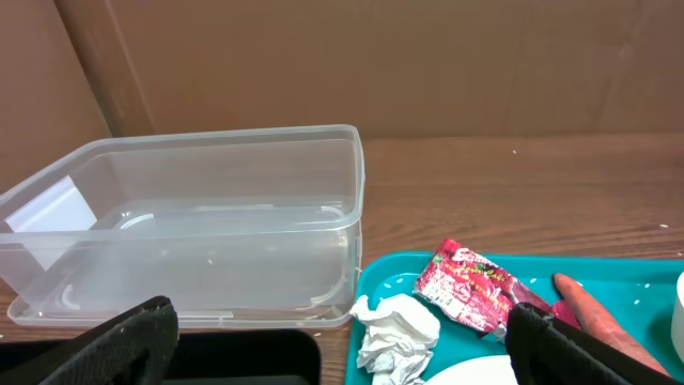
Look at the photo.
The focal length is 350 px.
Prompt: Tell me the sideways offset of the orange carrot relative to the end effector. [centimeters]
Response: Best guess: 18.7 cm right.

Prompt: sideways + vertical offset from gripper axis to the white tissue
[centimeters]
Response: About 4.3 cm right and 12.0 cm down.

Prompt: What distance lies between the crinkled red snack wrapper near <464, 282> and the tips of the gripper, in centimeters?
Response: Around 22.6 cm to the crinkled red snack wrapper near <464, 282>.

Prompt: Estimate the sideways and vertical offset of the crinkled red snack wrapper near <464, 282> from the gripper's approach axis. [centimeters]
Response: To center the crinkled red snack wrapper near <464, 282> on the tool axis, the gripper moves 10.3 cm right and 12.4 cm down.

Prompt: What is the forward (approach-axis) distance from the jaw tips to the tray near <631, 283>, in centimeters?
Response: 16.6 cm more.

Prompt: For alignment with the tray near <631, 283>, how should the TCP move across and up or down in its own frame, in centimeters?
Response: The sideways and vertical offset from the gripper's axis to the tray near <631, 283> is 25.4 cm right and 13.2 cm down.

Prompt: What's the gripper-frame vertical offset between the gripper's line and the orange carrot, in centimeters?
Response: I'd say 12.2 cm down.

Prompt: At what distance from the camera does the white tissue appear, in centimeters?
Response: The white tissue sits about 24.5 cm away.

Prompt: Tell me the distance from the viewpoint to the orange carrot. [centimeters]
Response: That's 24.8 cm.

